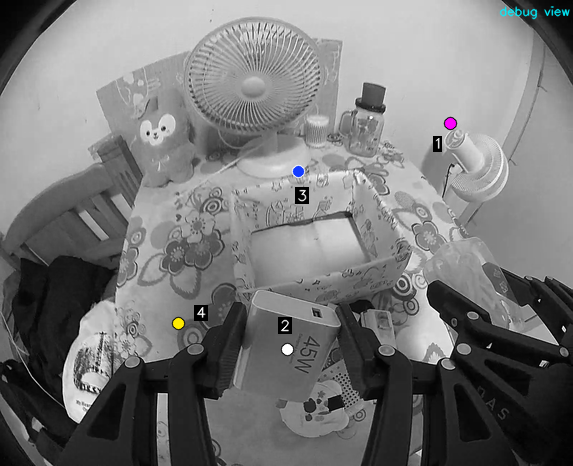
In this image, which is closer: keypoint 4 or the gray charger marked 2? the gray charger marked 2
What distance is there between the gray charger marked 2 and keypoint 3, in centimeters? 41.8 centimeters
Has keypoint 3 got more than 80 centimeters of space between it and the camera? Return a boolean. false
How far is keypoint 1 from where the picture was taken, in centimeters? 58.6 centimeters
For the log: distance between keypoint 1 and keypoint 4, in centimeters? 105.5 centimeters
